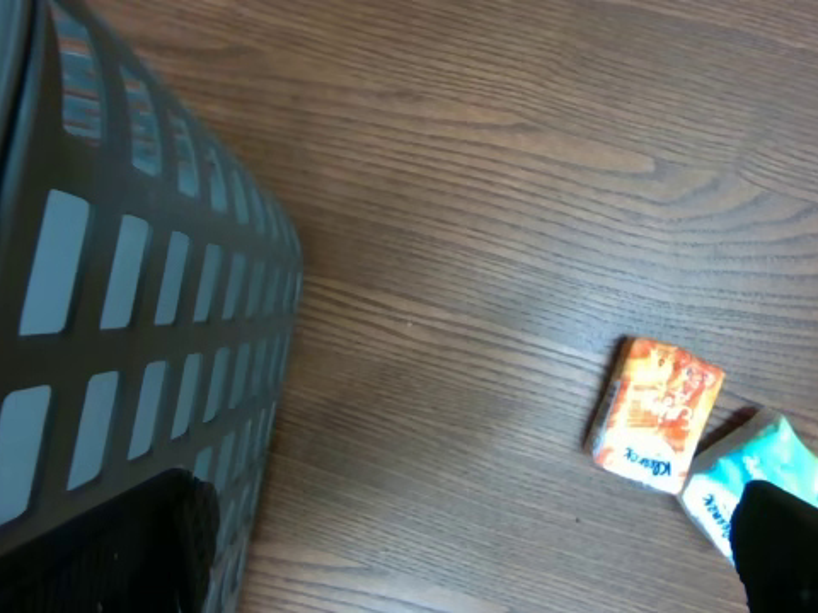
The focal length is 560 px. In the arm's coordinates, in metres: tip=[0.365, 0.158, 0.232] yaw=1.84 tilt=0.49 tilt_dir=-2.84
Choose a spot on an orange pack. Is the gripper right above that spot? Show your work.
Orange pack: at (655, 409)
Spot straight below the gripper: (473, 379)
Gap right in the image ≈ 0.100 m
Gap up in the image ≈ -0.013 m
Image right, in the arm's axes = (cos(yaw), sin(yaw)) = (cos(1.84), sin(1.84)) = (-0.266, 0.964)
Image up, in the arm's axes = (-sin(yaw), cos(yaw)) = (-0.964, -0.266)
Move = gap right × image right + gap up × image up = 0.100 × (-0.266, 0.964) + (-0.013) × (-0.964, -0.266) = (-0.014, 0.100) m
Target = tip + move = (0.365, 0.158) + (-0.014, 0.100) = (0.351, 0.258) m
Length of the move = √((-0.014)² + 0.100²) = 0.101 m
Lined up (within 0.02 m)? 0.101 ≥ 0.02, so no
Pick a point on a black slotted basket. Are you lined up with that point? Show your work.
Black slotted basket: at (113, 286)
Spot straight below the gripper: (473, 379)
Gap right in the image ≈ -0.080 m
Gap up in the image ≈ 0.039 m
Image right, in the arm's axes = (cos(yaw), sin(yaw)) = (cos(1.84), sin(1.84)) = (-0.266, 0.964)
Image up, in the arm's axes = (-sin(yaw), cos(yaw)) = (-0.964, -0.266)
Move = gap right × image right + gap up × image up = -0.080 × (-0.266, 0.964) + 0.039 × (-0.964, -0.266) = (-0.016, -0.087) m
Target = tip + move = (0.365, 0.158) + (-0.016, -0.087) = (0.349, 0.071) m
Length of the move = √((-0.016)² + (-0.087)²) = 0.088 m
Lined up (within 0.02 m)? 0.088 ≥ 0.02, so no
